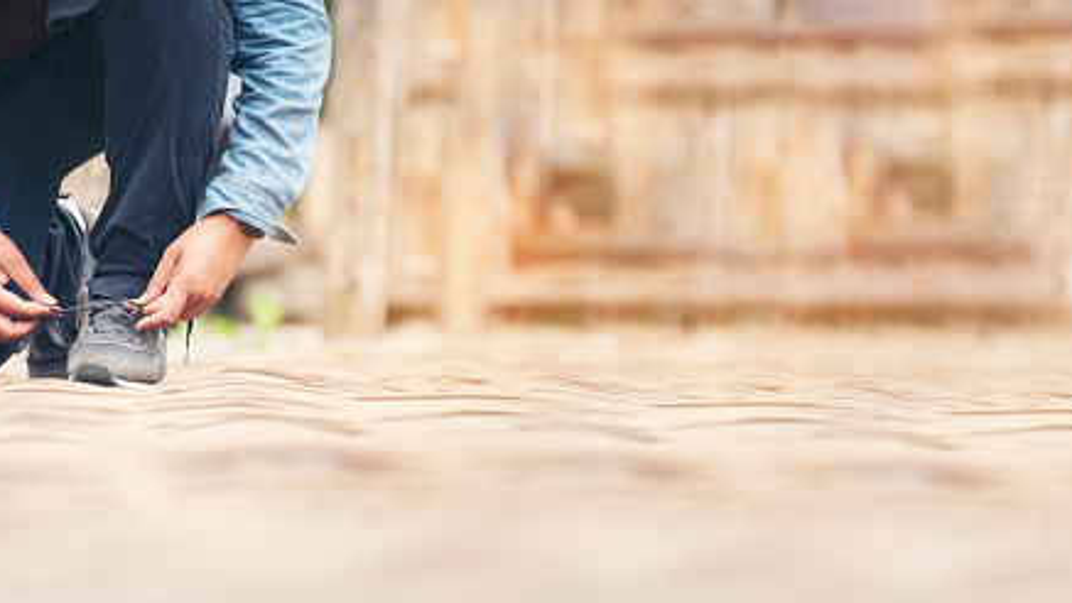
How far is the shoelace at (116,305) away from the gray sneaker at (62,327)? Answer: 0.32 m
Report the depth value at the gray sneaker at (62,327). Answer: 2.35 m
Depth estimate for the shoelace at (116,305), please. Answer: 2.06 m
